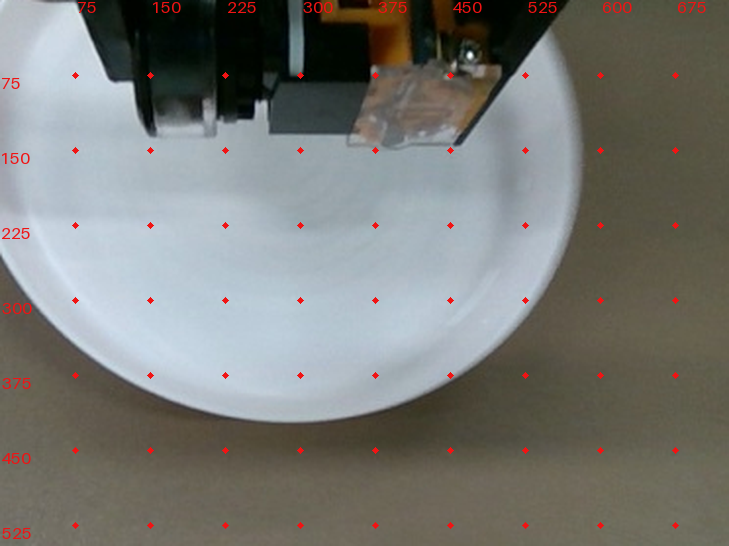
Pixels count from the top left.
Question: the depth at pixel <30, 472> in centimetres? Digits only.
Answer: 20.0

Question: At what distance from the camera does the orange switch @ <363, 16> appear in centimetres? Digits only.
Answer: 13.0

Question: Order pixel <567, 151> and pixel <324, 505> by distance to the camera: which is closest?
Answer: pixel <324, 505>

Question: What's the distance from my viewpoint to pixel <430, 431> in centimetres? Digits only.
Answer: 23.3

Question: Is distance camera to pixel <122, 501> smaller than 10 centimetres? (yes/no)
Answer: no

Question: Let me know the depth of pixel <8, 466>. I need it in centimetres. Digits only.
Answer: 19.8

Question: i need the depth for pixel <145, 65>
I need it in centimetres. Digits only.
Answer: 12.9

